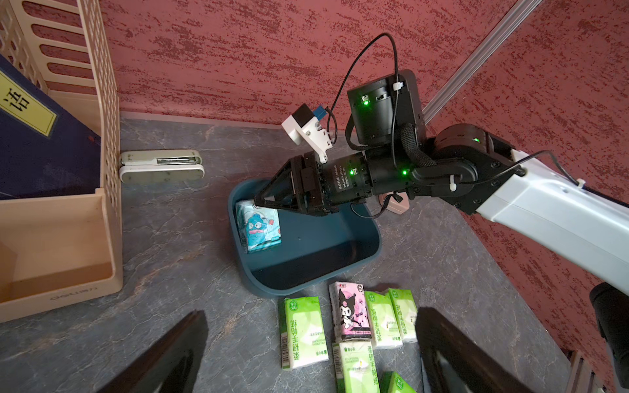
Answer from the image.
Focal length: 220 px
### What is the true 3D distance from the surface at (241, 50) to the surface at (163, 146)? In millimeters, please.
210 millimeters.

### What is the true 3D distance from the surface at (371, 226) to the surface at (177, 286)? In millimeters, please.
306 millimeters.

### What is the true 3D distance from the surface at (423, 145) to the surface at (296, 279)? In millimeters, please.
248 millimeters.

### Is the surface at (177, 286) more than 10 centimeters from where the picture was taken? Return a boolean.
True

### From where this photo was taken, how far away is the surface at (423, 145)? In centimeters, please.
24.1 centimeters.

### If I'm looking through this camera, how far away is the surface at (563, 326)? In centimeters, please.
57.4 centimeters.

